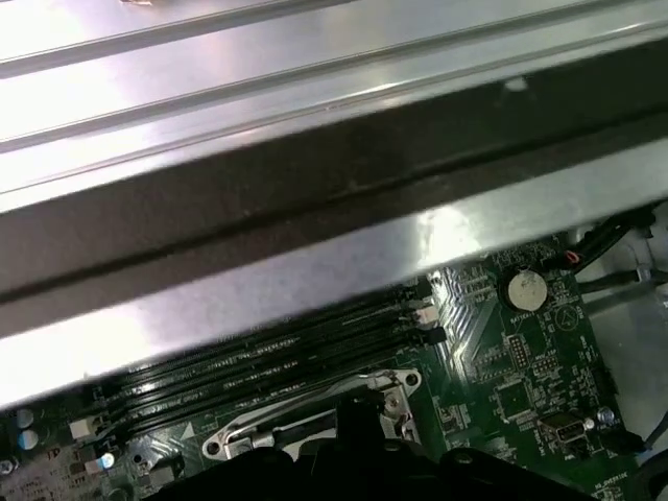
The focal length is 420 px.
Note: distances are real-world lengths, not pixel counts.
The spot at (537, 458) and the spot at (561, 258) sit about 9.8 cm from each other.
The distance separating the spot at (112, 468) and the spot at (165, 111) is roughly 16.8 cm.
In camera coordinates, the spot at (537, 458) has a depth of 19.9 cm.
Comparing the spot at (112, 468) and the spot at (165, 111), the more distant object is the spot at (165, 111).
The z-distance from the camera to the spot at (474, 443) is 19.6 cm.
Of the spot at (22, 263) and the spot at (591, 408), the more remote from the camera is the spot at (591, 408).
